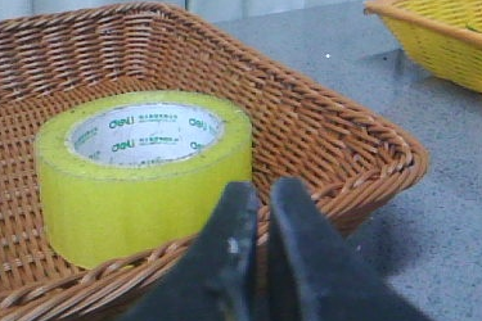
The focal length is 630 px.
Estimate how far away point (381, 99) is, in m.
0.524
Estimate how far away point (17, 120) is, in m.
0.454
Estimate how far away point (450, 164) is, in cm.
42.5
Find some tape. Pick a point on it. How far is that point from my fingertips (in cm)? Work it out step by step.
Where the fingertips would meet: at (258, 255), depth ~ 11.6 cm
Tape: at (135, 166), depth ~ 29.0 cm
Forward = object depth - fingertip depth = 29.0 - 11.6 = 17.4 cm
Right of the fingertips ~ -5.7 cm
Down from the fingertips ~ 0.8 cm
Straight-line distance = sqrt(forward**2 + right**2 + down**2) = sqrt(17.4**2 + (-5.7)**2 + 0.8**2) = 18.3 cm
